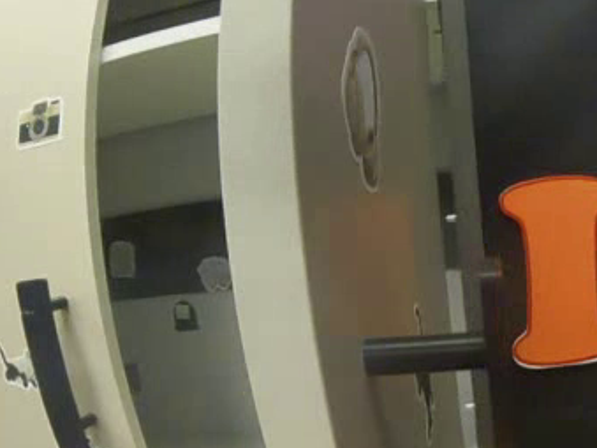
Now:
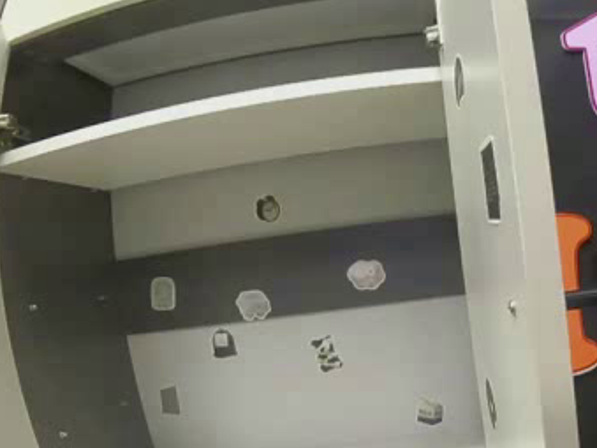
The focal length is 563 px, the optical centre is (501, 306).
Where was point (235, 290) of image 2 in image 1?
[197, 256]
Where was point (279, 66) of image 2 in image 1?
hidden
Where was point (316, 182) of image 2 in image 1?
hidden
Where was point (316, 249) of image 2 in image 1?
hidden
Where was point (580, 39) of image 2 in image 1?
out of view
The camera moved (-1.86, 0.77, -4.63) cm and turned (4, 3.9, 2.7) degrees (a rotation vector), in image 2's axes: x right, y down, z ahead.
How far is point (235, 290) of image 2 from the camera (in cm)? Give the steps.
Match in image 1: (197, 256)
Lens distortion: too large to triangulate
Depth ~ 27.2 cm
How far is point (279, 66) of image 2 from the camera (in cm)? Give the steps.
Match in image 1: hidden, so can't triangulate
Depth ~ 26.4 cm
